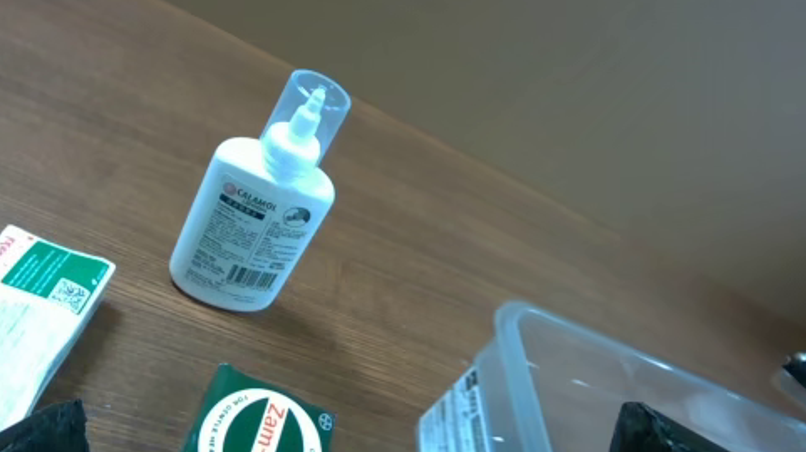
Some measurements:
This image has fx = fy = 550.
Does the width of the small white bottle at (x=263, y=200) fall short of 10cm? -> yes
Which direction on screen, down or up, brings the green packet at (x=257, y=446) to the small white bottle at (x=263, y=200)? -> up
